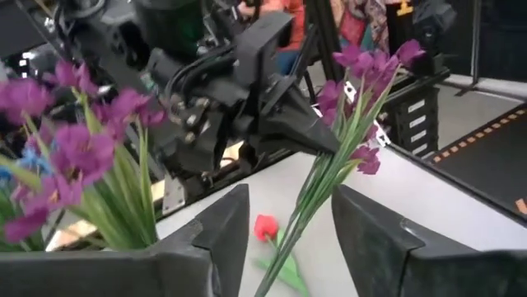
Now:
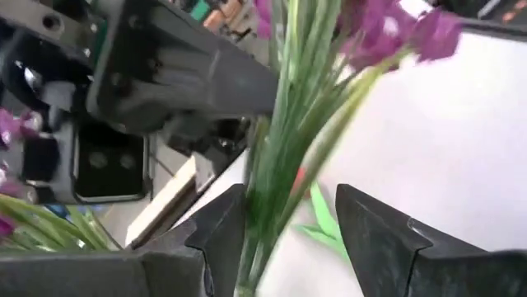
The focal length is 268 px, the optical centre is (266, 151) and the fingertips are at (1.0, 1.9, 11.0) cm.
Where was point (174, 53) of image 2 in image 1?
[290, 108]
